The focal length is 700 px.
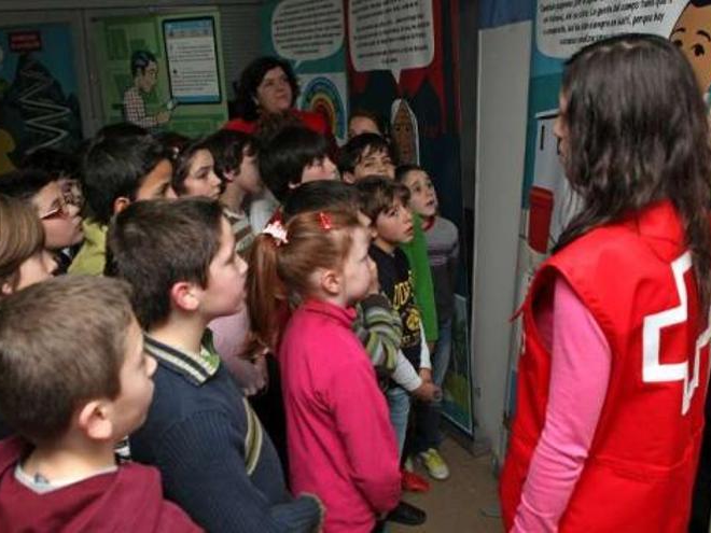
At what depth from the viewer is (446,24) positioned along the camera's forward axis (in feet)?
9.07

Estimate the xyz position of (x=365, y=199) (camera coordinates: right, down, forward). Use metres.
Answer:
(0.03, -0.22, 2.29)

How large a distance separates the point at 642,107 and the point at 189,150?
1.69 m

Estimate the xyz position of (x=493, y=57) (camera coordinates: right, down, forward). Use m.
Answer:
(0.49, -0.74, 2.51)

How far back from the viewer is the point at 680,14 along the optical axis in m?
1.61

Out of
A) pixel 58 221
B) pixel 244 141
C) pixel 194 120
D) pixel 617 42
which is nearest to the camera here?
pixel 617 42

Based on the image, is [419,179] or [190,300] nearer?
[190,300]

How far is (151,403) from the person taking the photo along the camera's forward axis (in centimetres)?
109

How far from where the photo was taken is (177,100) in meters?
4.42

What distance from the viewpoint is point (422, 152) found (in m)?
3.08

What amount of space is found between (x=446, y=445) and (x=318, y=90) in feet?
7.13

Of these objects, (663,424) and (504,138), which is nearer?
(663,424)

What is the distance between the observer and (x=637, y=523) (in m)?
1.22

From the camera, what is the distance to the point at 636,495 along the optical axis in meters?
1.21

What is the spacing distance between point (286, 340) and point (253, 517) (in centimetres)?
51

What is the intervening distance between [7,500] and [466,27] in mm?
2496

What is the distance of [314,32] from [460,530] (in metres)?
2.79

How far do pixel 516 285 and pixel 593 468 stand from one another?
4.24ft

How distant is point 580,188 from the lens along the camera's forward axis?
3.84 ft

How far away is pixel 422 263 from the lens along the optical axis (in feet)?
8.31

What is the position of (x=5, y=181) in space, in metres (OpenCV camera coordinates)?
(-1.12, -0.27, 2.18)

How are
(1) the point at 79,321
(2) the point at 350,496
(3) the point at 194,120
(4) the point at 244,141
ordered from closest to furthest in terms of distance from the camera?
(1) the point at 79,321, (2) the point at 350,496, (4) the point at 244,141, (3) the point at 194,120

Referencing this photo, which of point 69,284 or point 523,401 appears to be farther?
point 523,401
